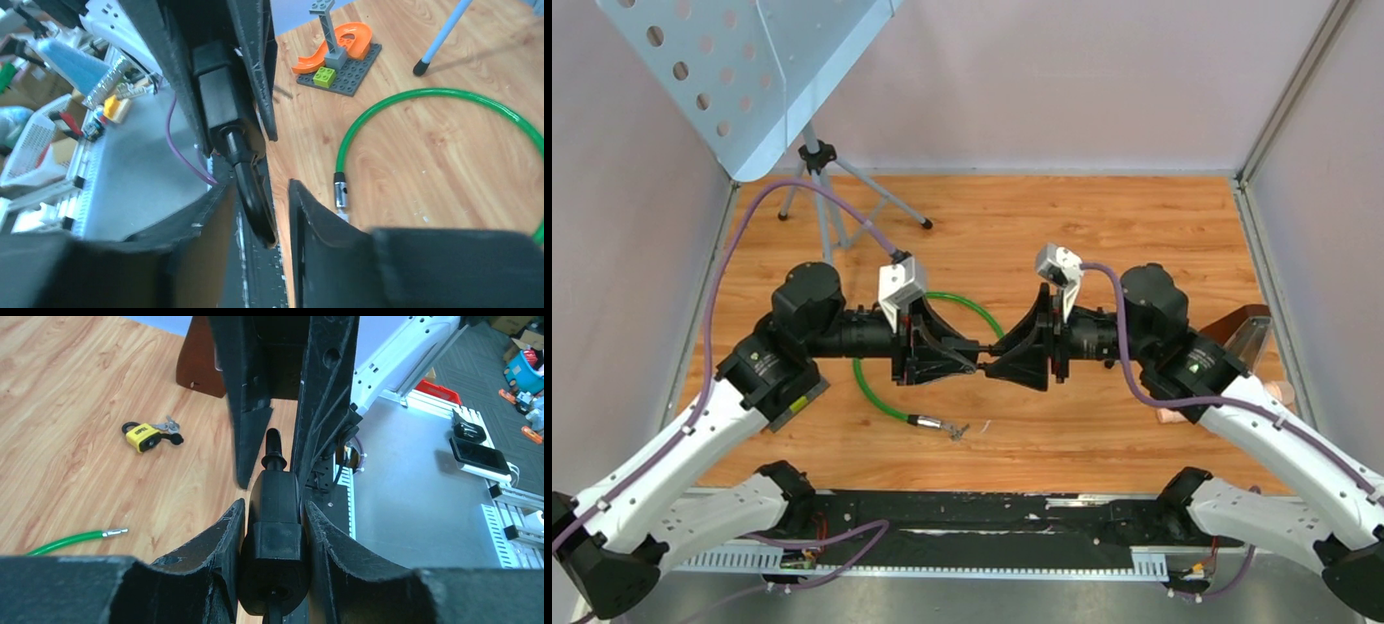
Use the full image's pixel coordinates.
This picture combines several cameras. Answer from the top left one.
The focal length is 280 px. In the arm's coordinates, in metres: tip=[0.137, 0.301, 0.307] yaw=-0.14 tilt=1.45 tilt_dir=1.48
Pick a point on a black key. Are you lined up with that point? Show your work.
Black key: at (251, 182)
Where the gripper would land if lowered straight down: (258, 185)
Offset right in the picture: about 0.011 m, ignoring height (the point only appears left of the landing spot because of the viewpoint)
Offset up in the picture: about -0.015 m
Picture right, in the arm's axes = (cos(yaw), sin(yaw)) = (cos(-0.14), sin(-0.14)) = (0.990, -0.140)
Picture up, in the arm's axes = (-sin(yaw), cos(yaw)) = (0.140, 0.990)
Move = offset right * picture right + offset up * picture up = 0.011 * (0.990, -0.140) + (-0.015) * (0.140, 0.990) = (0.009, -0.016) m
Target = tip + move = (0.137, 0.301) + (0.009, -0.016) = (0.146, 0.285) m
Length of the move = sqrt(0.009^2 + (-0.016)^2) = 0.018 m
Lined up (within 0.02 m)? 0.018 < 0.02, so yes
